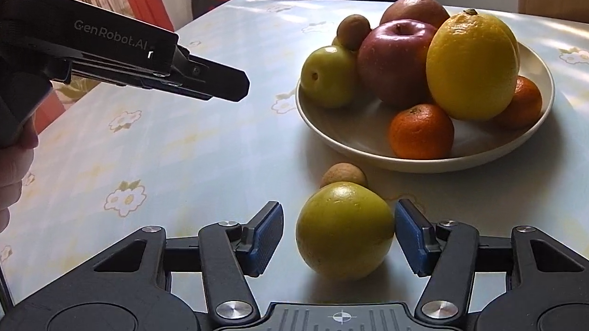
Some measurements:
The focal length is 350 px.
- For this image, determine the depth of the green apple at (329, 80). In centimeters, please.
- Approx. 24.9 cm.
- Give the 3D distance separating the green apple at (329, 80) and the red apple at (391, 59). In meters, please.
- Approx. 0.050 m.
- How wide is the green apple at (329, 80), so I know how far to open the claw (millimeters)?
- Approx. 43 mm.
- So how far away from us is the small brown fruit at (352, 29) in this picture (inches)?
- Approx. 10.0 in.
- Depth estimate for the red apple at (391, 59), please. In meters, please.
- Approx. 0.222 m.
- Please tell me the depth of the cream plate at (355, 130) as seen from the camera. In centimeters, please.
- Approx. 25.3 cm.
